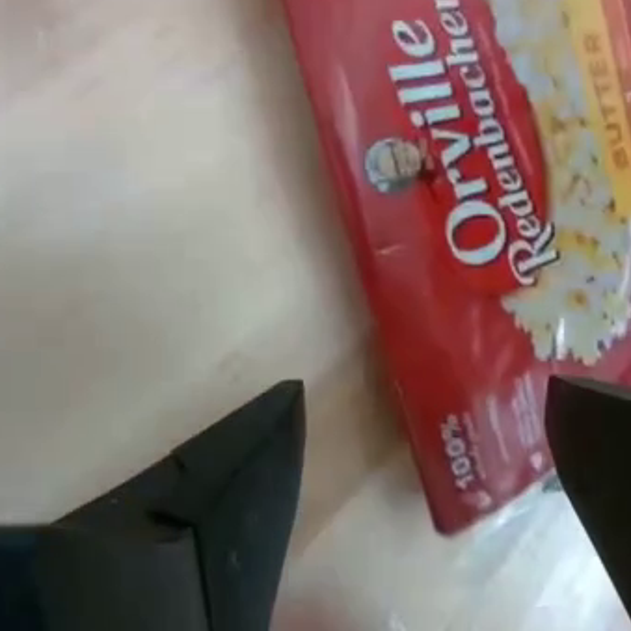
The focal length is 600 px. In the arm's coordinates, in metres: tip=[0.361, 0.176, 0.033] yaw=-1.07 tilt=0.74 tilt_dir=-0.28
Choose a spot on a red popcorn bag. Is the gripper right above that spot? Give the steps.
Red popcorn bag: pixel (471, 56)
Where the gripper would land: (424, 408)
Offset right in the picture ≈ 0.020 m
Offset up in the picture ≈ 0.078 m
Picture right, in the arm's axes = (cos(yaw), sin(yaw)) = (cos(-1.07), sin(-1.07)) = (0.480, -0.877)
Picture up, in the arm's axes = (-sin(yaw), cos(yaw)) = (0.877, 0.480)
Move = offset right × picture right + offset up × picture up = 0.020 × (0.480, -0.877) + 0.078 × (0.877, 0.480) = (0.078, 0.020) m
New position = tip + move = (0.361, 0.176) + (0.078, 0.020) = (0.439, 0.196) m
Distance to move = √(0.078² + 0.020²) = 0.081 m
Lined up (within 0.02 m)? 0.081 ≥ 0.02, so no
